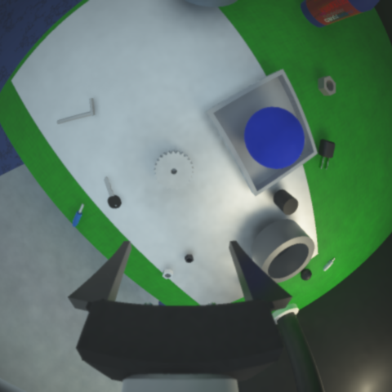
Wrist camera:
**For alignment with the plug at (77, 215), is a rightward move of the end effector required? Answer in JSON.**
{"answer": false}

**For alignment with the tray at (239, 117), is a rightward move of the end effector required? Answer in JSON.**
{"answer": true}

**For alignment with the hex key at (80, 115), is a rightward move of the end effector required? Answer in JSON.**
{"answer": false}

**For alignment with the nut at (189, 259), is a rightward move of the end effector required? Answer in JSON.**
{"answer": true}

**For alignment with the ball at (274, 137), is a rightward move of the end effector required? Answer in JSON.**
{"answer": true}

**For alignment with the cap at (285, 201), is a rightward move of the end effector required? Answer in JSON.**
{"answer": true}

